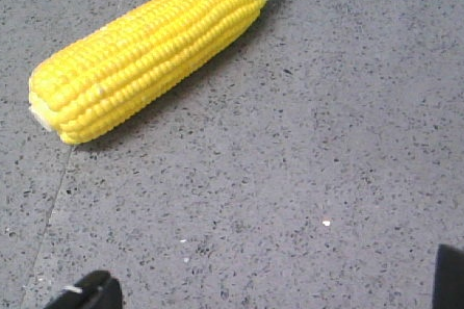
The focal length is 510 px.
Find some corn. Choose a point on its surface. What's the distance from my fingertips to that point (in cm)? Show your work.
Where the fingertips would meet: pixel (284, 304), depth ≈ 11.7 cm
Corn: pixel (95, 82), depth ≈ 27.1 cm
Ahead = object depth - fingertip depth = 27.1 - 11.7 = 15.4 cm
Right of the fingertips ≈ -9.6 cm
Down from the fingertips ≈ -7.5 cm
Total distance = sqrt(ahead^2 + right^2 + down^2) = sqrt(15.4^2 + (-9.6)^2 + (-7.5)^2) = 19.6 cm
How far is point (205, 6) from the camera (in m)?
0.307
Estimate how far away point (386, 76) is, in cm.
33.4
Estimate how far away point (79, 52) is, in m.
0.278
